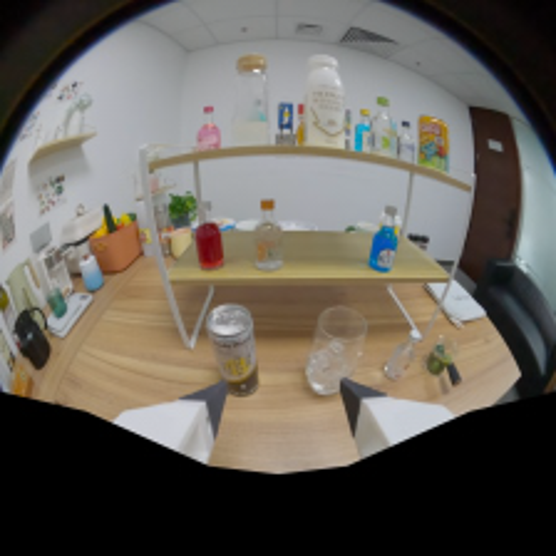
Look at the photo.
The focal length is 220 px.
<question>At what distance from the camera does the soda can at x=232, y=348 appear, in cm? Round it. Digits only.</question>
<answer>23</answer>
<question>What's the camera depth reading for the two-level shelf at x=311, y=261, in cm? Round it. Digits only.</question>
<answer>33</answer>
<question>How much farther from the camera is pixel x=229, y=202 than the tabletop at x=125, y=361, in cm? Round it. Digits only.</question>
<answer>166</answer>
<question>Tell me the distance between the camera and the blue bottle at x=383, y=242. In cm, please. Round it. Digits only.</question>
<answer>28</answer>
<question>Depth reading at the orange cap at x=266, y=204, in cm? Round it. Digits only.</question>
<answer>27</answer>
